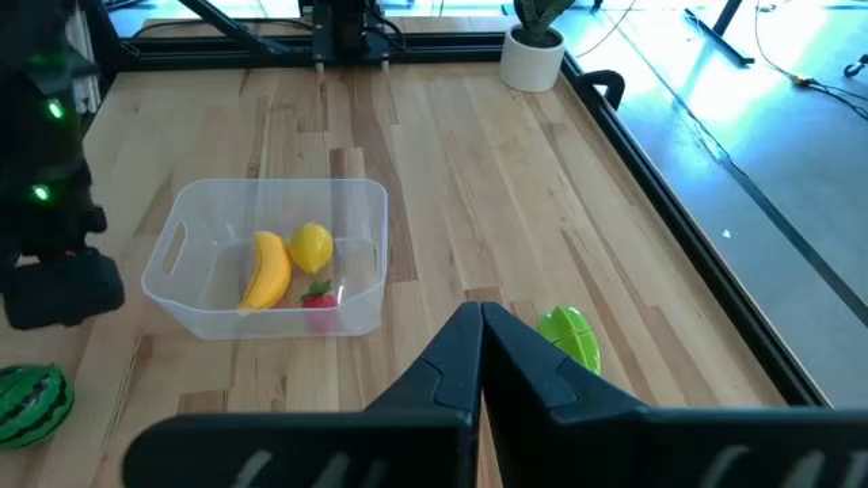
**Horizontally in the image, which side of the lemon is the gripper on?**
right

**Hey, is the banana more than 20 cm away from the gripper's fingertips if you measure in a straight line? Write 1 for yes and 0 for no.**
1

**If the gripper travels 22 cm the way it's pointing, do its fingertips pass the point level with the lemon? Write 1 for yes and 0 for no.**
0

